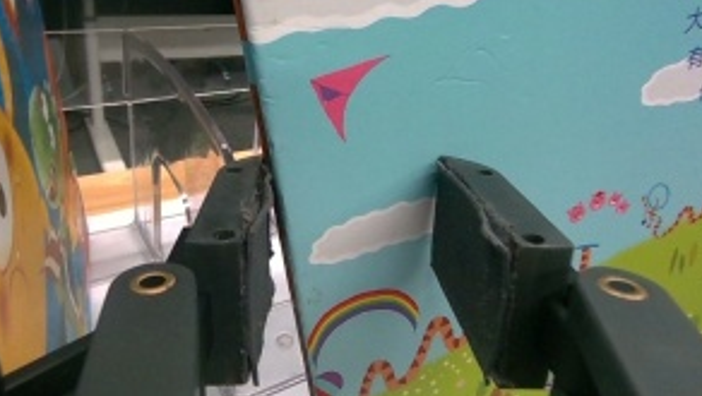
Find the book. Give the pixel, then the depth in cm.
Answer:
(539, 63), 9.6 cm

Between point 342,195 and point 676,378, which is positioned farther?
point 342,195

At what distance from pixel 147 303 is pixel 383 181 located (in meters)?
0.043

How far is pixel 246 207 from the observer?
8.4 centimetres

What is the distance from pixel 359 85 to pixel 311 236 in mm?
27

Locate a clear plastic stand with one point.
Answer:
[155,123]

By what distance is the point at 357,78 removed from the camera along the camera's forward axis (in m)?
0.082

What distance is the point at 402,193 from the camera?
9.2cm

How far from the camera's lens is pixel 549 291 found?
73 mm

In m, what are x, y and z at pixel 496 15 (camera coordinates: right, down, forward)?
(0.025, -0.032, 0.091)

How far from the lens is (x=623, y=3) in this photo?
102mm

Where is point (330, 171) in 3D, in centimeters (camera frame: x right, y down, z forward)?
(-0.4, -0.4, 8.6)

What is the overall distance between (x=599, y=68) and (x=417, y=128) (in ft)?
0.134

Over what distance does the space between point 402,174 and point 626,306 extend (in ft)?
0.126

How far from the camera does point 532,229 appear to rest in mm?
74

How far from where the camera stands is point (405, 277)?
100mm

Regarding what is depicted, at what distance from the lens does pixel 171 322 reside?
0.198ft
